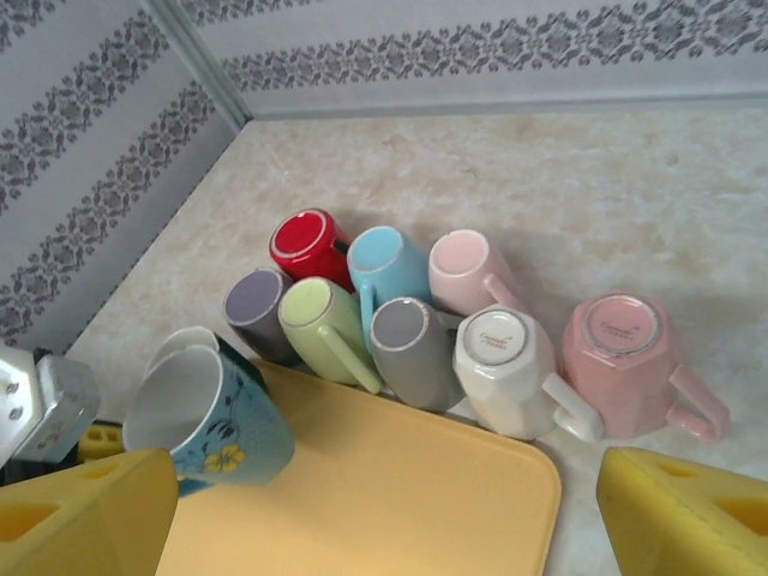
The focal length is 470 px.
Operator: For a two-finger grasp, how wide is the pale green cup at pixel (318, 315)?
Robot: 0.065 meters
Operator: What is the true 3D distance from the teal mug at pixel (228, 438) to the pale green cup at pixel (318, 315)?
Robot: 0.150 meters
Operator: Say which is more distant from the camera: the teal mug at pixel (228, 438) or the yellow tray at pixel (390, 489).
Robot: the yellow tray
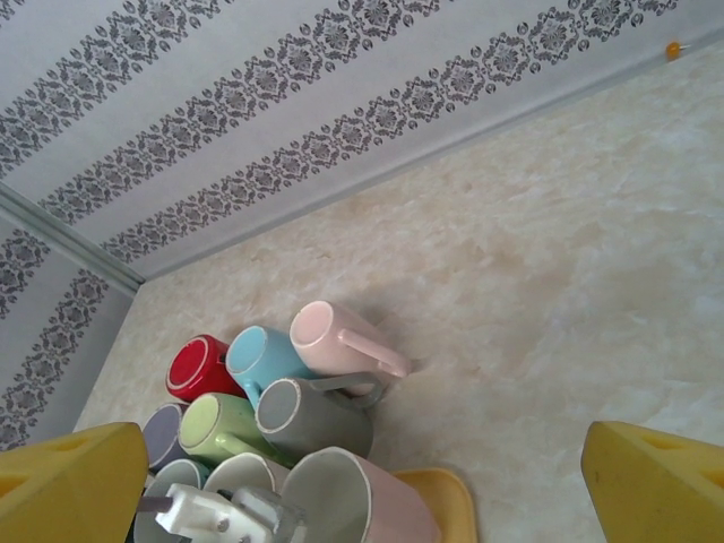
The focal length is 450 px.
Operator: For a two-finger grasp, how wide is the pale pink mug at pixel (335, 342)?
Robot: 0.058 meters
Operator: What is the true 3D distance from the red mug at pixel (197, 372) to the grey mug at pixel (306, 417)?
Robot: 0.196 meters
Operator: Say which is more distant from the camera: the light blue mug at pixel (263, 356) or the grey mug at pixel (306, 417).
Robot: the light blue mug
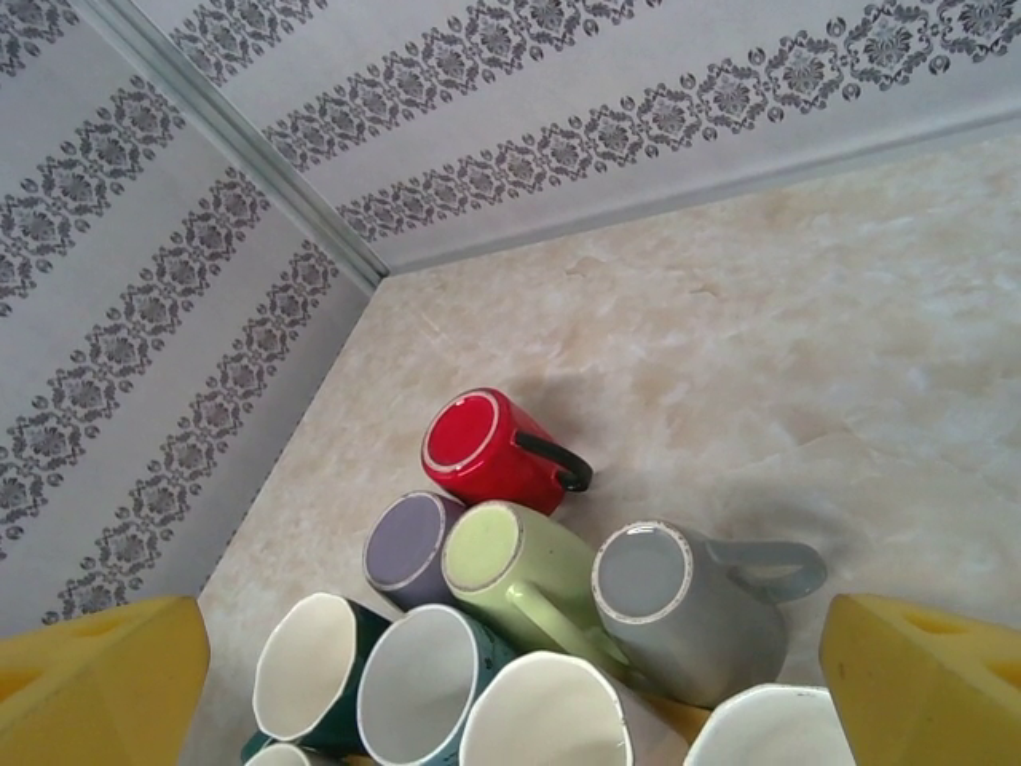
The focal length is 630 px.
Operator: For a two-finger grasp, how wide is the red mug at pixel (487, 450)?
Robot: 0.075 meters
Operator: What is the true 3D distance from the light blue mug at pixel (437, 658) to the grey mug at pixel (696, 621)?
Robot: 0.155 meters
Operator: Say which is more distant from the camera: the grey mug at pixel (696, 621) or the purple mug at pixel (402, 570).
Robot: the purple mug
